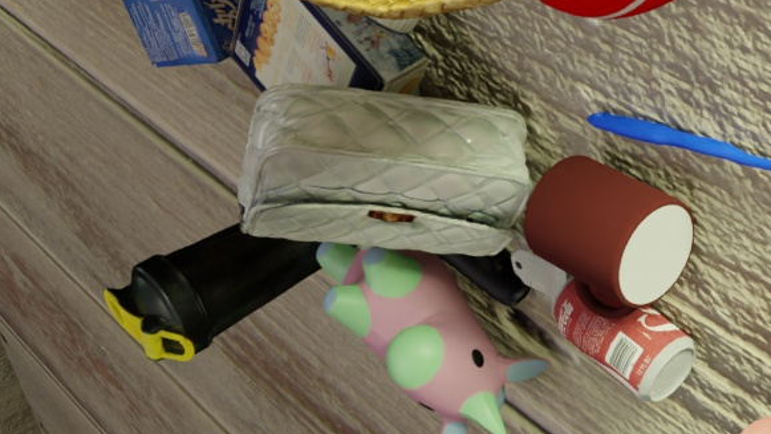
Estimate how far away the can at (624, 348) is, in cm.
83.8
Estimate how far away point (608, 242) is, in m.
0.745
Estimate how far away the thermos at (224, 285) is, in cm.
111.3
